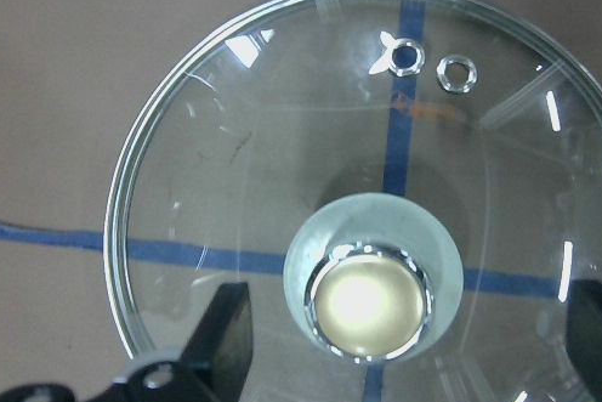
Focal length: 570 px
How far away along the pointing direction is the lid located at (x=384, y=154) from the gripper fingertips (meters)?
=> Approximately 0.096 meters.
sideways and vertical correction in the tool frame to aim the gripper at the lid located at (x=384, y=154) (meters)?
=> Left: 0.007 meters / up: 0.024 meters.
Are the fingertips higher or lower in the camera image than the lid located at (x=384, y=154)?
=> Lower.
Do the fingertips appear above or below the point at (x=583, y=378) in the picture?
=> Above.
